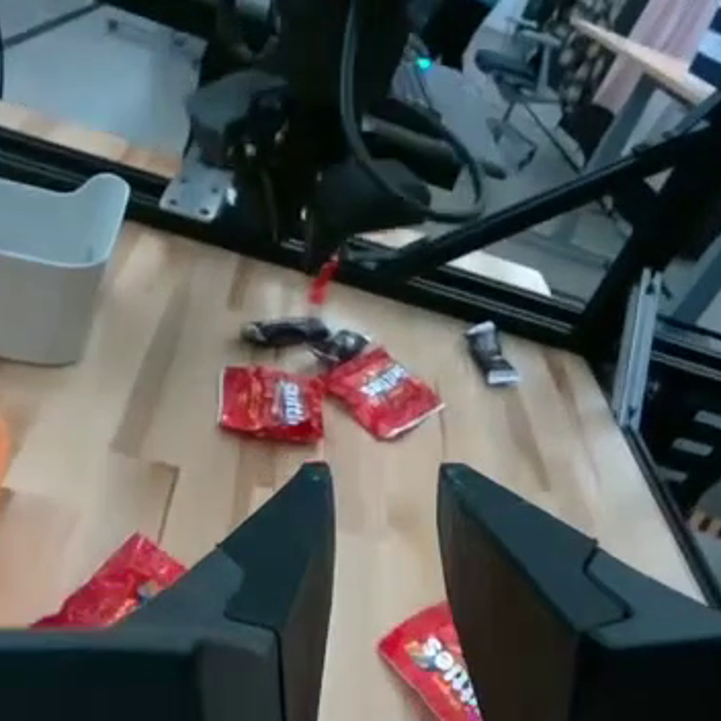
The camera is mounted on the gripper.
After turning this image a quarter turn clockwise, is the red pack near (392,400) above or below the red wrapper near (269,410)?
Answer: Below
To bring the red pack horizontally closer to the red wrapper, is moving it rightward in the image the wrong way?
Answer: Yes
